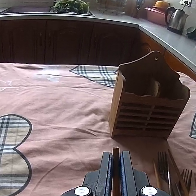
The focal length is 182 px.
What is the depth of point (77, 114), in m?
0.42
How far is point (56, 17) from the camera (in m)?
1.13
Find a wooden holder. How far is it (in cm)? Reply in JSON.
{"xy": [147, 105], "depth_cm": 35.1}
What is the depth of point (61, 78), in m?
0.54
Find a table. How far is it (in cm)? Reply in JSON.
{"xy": [64, 105], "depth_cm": 43.9}
